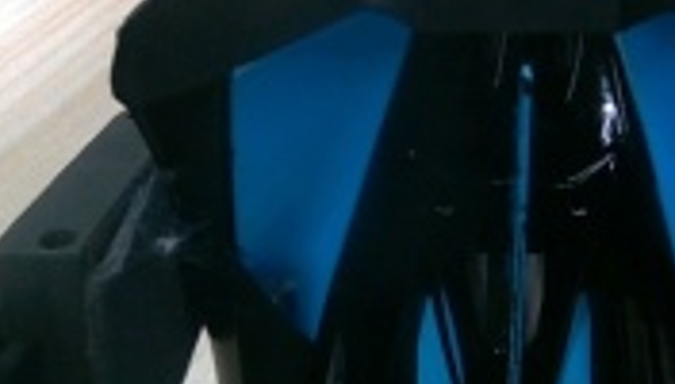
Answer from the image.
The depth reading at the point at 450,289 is 3.2 inches.
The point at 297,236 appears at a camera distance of 3.2 inches.
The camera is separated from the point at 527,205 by 3.0 inches.
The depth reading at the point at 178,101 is 3.0 inches.
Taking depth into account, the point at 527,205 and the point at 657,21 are 0.8 inches apart.
